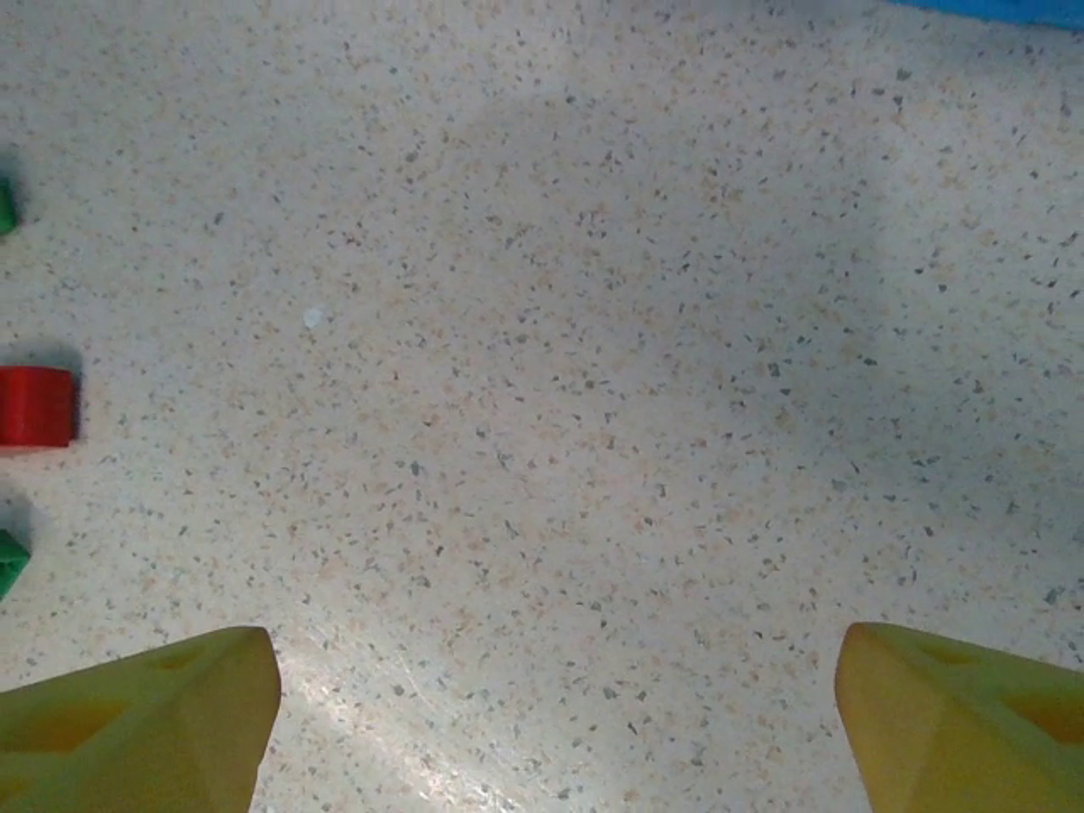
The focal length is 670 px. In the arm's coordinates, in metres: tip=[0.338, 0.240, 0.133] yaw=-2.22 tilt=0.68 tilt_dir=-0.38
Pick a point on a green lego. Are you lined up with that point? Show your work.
Green lego: pixel (12, 554)
Where the gripper would land if lowered straight down: (633, 594)
Gap right in the image ≈ -0.241 m
Gap up in the image ≈ 0.012 m
Image right, in the arm's axes = (cos(yaw), sin(yaw)) = (cos(-2.22), sin(-2.22)) = (-0.605, -0.797)
Image up, in the arm's axes = (-sin(yaw), cos(yaw)) = (0.797, -0.605)
Move = gap right · image right + gap up · image up = -0.241 · (-0.605, -0.797) + 0.012 · (0.797, -0.605) = (0.155, 0.185) m
Target = tip + move = (0.338, 0.240) + (0.155, 0.185) = (0.493, 0.425) m
Distance to move = √(0.155² + 0.185²) = 0.241 m
Lined up (within 0.02 m)? 0.241 ≥ 0.02, so no
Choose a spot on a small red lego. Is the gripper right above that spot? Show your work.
Small red lego: pixel (36, 393)
Where the gripper would land if lowered straight down: (633, 594)
Gap right in the image ≈ -0.228 m
Gap up in the image ≈ 0.073 m
Image right, in the arm's axes = (cos(yaw), sin(yaw)) = (cos(-2.22), sin(-2.22)) = (-0.605, -0.797)
Image up, in the arm's axes = (-sin(yaw), cos(yaw)) = (0.797, -0.605)
Move = gap right · image right + gap up · image up = -0.228 · (-0.605, -0.797) + 0.073 · (0.797, -0.605) = (0.196, 0.138) m
Target = tip + move = (0.338, 0.240) + (0.196, 0.138) = (0.534, 0.378) m
Distance to move = √(0.196² + 0.138²) = 0.240 m
Lined up (within 0.02 m)? 0.240 ≥ 0.02, so no
